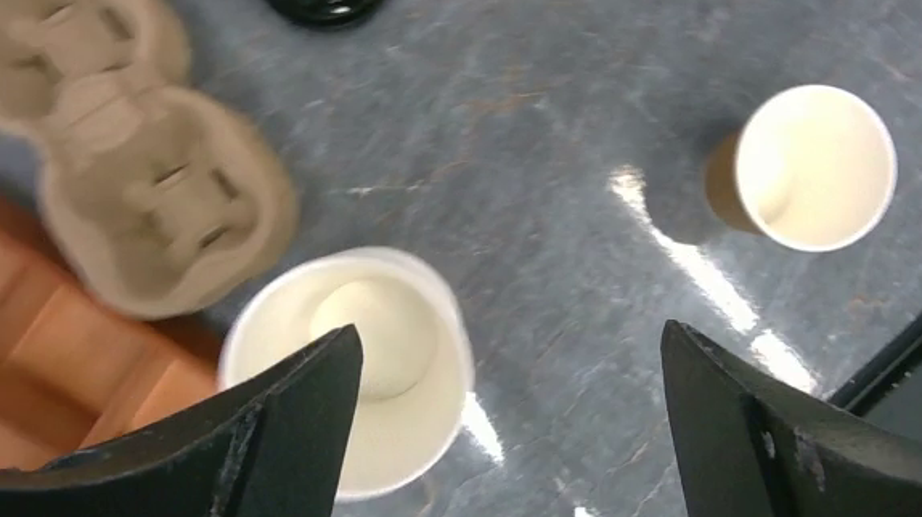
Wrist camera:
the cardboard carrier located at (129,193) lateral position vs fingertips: left: 21.7 cm
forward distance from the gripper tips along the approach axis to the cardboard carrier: 17.3 cm
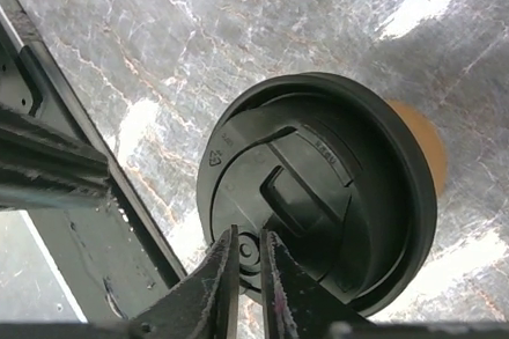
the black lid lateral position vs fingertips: right: 2.9 cm
